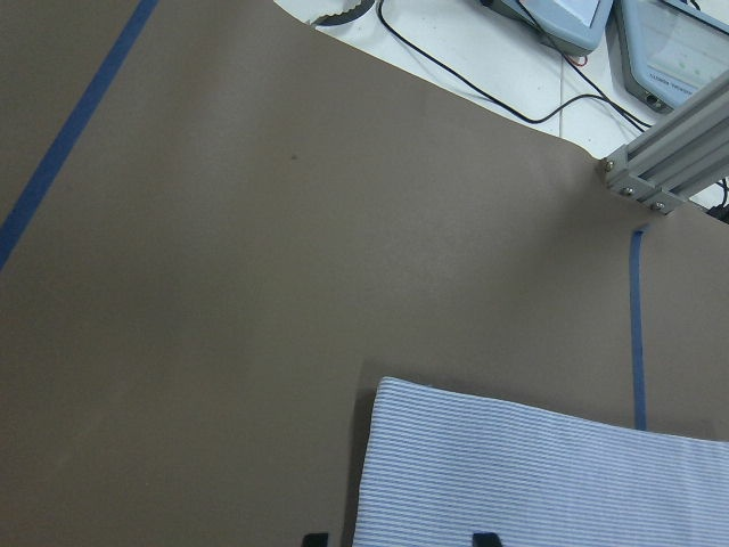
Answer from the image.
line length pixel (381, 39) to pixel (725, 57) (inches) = 22
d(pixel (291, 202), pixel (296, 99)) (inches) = 3
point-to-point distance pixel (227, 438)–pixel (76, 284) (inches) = 4
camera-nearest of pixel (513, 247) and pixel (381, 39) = pixel (513, 247)
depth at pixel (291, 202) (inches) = 13
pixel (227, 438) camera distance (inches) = 10
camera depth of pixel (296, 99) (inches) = 14
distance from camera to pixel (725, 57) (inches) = 30
